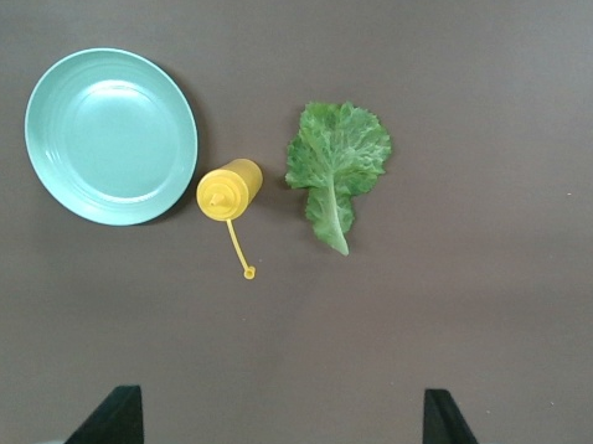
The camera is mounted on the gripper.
Should the jaws be shifted right to match up with the green lettuce leaf? Write 1 for yes and 0 for no. Answer: 1
Should the jaws be shifted right to match up with the yellow squeeze bottle? Write 1 for yes and 0 for no. Answer: 0
In gripper-forward terms, how far away is the green lettuce leaf from the tips? Answer: 15.7 inches
